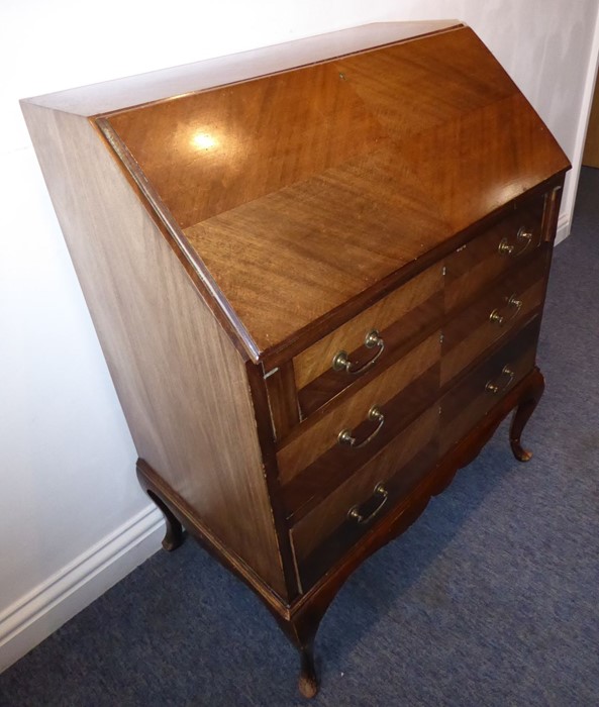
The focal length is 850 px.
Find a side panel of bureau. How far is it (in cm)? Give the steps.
Position in the image: (161, 345)
Opposite edges: (52, 111), (278, 592)
Span in the image = √((278 - 52)² + (592 - 111)²) = 531 px
Real span ≈ 73.0 cm
Depth = focal length × real span / span in the image = 850 × 73.0 / 531 = 116.9 cm
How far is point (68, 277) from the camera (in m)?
1.337
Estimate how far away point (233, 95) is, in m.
1.107
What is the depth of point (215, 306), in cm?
100.9
